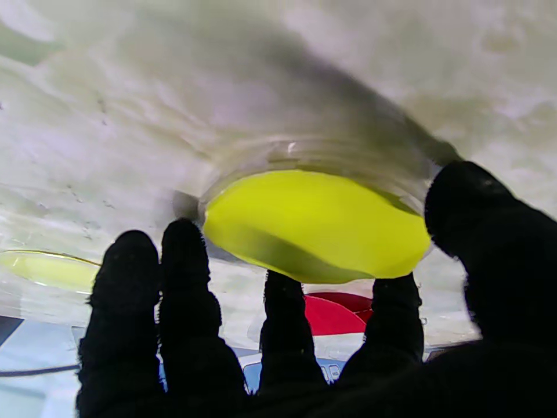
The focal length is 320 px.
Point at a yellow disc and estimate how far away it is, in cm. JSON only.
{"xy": [303, 222], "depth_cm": 10.3}
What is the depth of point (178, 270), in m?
0.117
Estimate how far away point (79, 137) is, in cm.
9.9
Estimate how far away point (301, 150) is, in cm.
9.9
